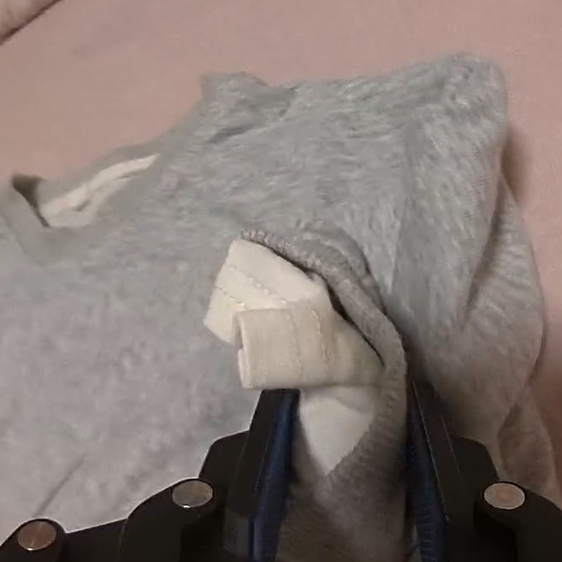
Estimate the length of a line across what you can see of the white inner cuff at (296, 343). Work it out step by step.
Real size ≈ 2.7 cm
Endpoints: (246, 388), (336, 309)
Size in pixels = √((336 - 246)² + (388 - 309)²) = 120 px
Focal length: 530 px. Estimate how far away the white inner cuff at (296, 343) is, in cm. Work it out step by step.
Depth = focal length · real size / size in pixels = 530 · 2.7 / 120 = 11.9 cm
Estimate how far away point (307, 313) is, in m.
0.114
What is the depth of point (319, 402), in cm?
10.7
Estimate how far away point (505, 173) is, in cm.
16.1
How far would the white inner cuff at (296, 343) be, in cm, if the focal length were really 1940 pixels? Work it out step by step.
Depth = focal length · real size / size in pixels = 1940 · 2.7 / 120 = 43.6 cm
